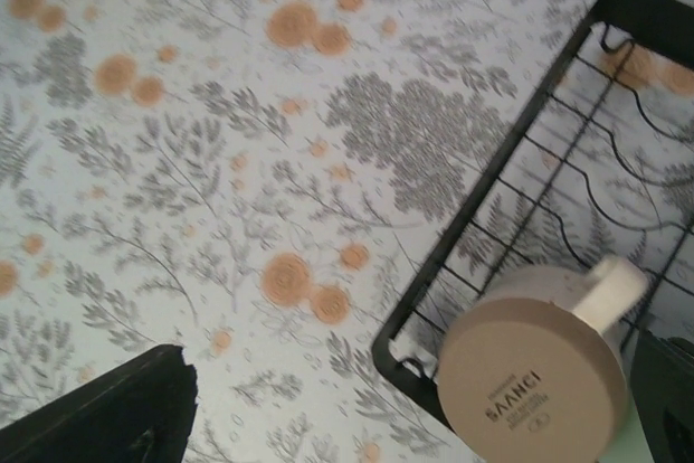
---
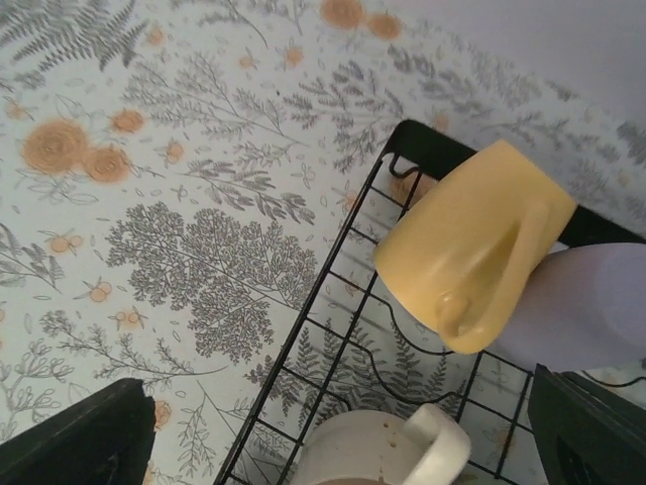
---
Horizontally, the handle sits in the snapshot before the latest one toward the right.
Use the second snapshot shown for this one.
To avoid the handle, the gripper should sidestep left.
